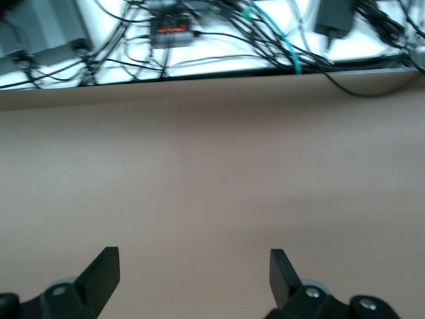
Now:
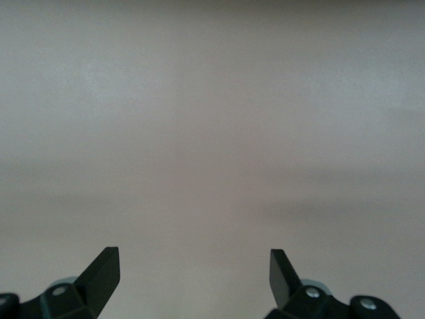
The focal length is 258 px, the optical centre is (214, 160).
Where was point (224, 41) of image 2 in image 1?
[224, 153]
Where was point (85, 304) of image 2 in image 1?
on the gripper
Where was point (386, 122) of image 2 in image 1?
[389, 207]
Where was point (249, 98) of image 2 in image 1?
[255, 203]
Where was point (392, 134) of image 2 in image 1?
[398, 217]
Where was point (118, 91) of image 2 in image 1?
[123, 214]
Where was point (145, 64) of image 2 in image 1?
[149, 183]
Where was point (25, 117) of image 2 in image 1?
[22, 254]
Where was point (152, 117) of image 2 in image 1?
[160, 235]
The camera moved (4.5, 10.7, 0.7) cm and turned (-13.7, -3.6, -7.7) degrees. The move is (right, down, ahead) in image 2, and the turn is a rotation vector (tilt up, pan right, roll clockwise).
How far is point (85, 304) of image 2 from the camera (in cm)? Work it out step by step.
Match in image 1: it moves with the camera, so can't triangulate
Estimated depth ≈ 11.4 cm
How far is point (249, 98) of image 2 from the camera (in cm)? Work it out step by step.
Match in image 1: (255, 203)
Lens distortion: small
With the camera's turn undone = (255, 203) rotated by (13.7, 3.6, 7.7) degrees = (269, 147)
Parallax in y = 147 - 98 = 49 px
Pixels from centre = 147 - 160 = -13 px
Depth = (focal length × move down - pixels from centre × move ahead) / parallax = (258 × 10.7 - (-13) × 0.7) / 49 = (2760.6 - (-9.1)) / 49 = 2769.7 / 49 = 56.5 cm
